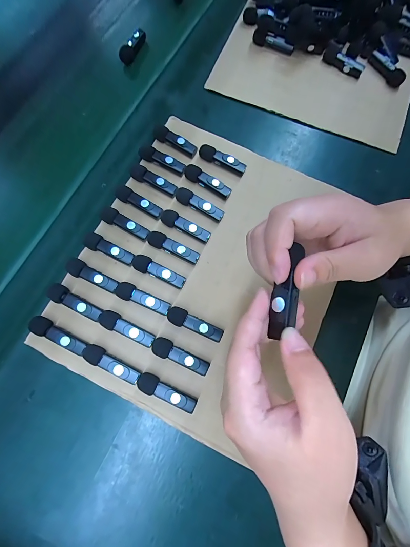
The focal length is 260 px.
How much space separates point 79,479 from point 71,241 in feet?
0.829

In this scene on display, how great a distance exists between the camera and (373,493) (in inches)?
7.71

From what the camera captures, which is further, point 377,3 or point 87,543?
point 377,3

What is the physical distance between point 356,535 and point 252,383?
0.141m

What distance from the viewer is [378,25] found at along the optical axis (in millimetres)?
382

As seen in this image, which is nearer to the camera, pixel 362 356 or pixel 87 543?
pixel 87 543

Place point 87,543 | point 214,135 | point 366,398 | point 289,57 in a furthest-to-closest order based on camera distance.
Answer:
1. point 289,57
2. point 214,135
3. point 366,398
4. point 87,543

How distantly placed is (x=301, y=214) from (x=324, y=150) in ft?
0.889

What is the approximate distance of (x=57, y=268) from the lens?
301 millimetres

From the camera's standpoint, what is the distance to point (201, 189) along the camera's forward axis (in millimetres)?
345

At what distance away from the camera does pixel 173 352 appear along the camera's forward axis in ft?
0.932

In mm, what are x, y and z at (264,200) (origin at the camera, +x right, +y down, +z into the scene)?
(79, -97, 346)

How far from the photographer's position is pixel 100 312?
0.965 ft

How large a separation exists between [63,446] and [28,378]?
81 millimetres

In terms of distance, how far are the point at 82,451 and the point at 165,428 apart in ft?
0.285

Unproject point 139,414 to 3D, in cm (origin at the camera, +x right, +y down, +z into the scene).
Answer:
(-7.1, 15.2, 28.3)

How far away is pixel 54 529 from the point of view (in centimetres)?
25.3

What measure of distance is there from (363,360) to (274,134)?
1.076ft

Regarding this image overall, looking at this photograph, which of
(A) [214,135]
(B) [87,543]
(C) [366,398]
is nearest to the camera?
(B) [87,543]

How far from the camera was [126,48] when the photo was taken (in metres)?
0.400

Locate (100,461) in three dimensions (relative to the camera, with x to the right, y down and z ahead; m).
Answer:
(-0.108, 0.194, 0.270)

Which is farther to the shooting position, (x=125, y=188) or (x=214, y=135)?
(x=214, y=135)

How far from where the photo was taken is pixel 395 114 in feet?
1.271
